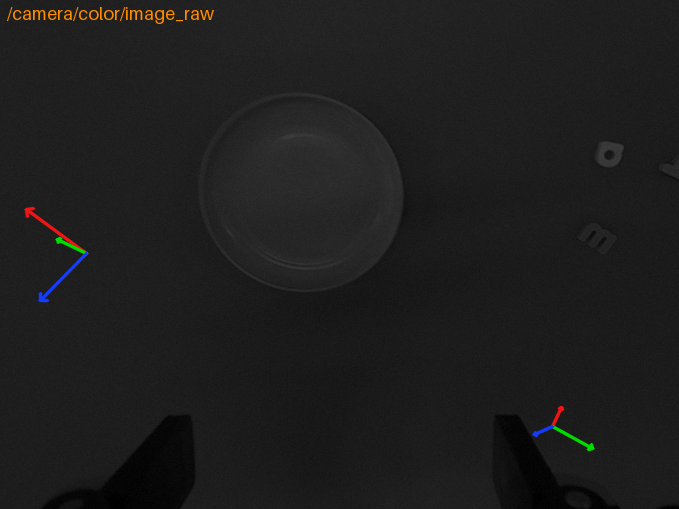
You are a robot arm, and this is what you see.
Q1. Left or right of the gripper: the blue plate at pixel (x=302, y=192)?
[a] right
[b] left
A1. [b]

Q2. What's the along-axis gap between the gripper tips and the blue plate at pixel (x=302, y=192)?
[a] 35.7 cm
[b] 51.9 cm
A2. [a]

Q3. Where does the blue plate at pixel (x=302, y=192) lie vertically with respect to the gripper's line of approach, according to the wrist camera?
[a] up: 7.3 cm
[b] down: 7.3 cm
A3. [a]

